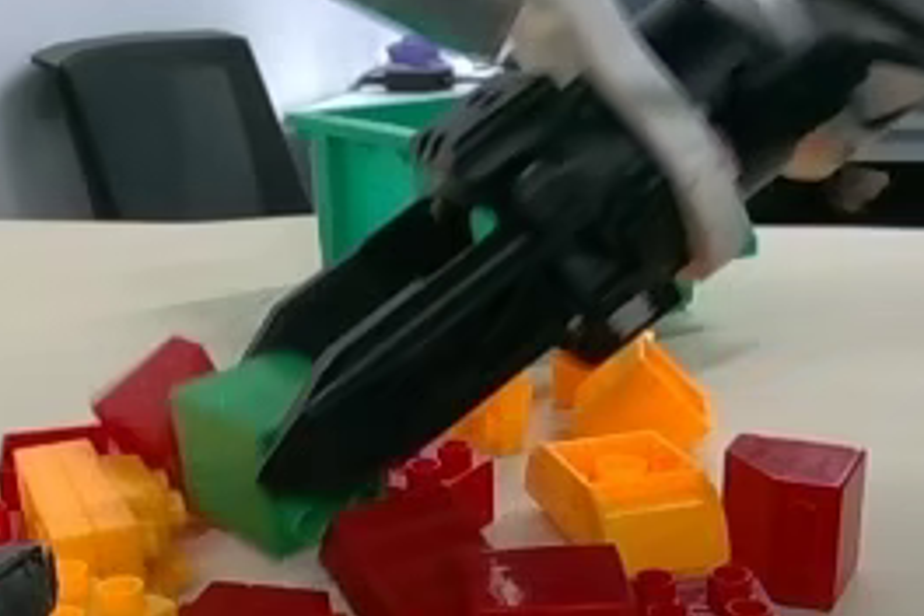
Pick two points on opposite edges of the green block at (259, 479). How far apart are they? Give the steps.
Real span: about 4.2 cm
Edge pixels: (234, 366), (276, 554)
Apparent span = sqrt((276 - 234)^2 + (554 - 366)^2) = 193 px
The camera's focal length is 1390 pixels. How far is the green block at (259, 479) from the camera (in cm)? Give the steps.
Distance = focal length * real span / apparent span = 1390 * 4.2 / 193 = 30.2 cm
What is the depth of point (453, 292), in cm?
27.2
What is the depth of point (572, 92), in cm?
27.2
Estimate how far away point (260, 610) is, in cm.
28.0
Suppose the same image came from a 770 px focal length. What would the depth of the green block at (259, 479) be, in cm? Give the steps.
Distance = focal length * real span / apparent span = 770 * 4.2 / 193 = 16.8 cm
